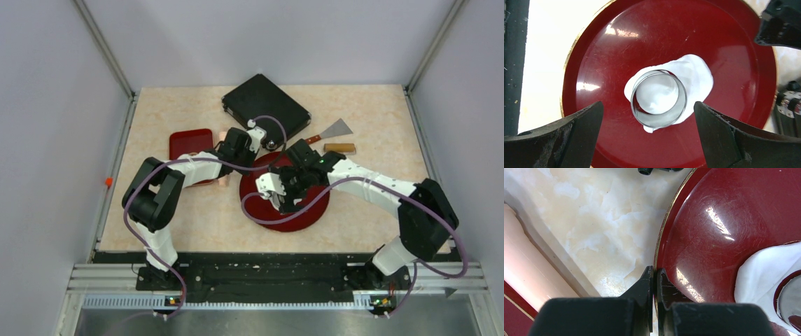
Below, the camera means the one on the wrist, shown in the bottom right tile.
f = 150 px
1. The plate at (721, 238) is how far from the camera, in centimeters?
The camera is 15.1 cm from the plate at (721, 238).
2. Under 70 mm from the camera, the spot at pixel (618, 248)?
No.
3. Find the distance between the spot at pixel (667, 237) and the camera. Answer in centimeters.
15.1 cm, roughly.
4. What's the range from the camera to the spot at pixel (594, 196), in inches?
Its depth is about 6.0 in.
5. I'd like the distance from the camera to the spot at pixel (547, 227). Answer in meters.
That's 0.157 m.
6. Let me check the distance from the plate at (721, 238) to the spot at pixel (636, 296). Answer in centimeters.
It comes to 11.1 cm.
